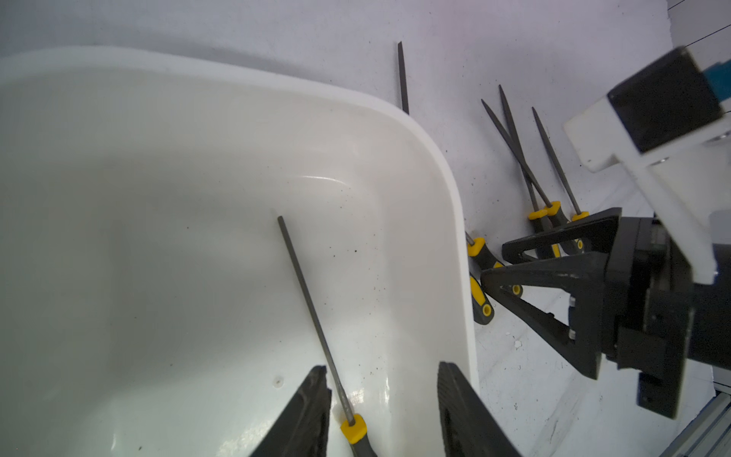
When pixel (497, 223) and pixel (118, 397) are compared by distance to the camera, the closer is pixel (118, 397).
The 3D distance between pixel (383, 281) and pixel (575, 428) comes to 10.6in.
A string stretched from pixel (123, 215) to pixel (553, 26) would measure 16.6in.
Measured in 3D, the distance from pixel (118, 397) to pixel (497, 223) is 10.3in.
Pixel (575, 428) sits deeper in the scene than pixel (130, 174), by 5.7in.
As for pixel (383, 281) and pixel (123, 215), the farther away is pixel (383, 281).
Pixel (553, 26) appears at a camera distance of 11.5in.
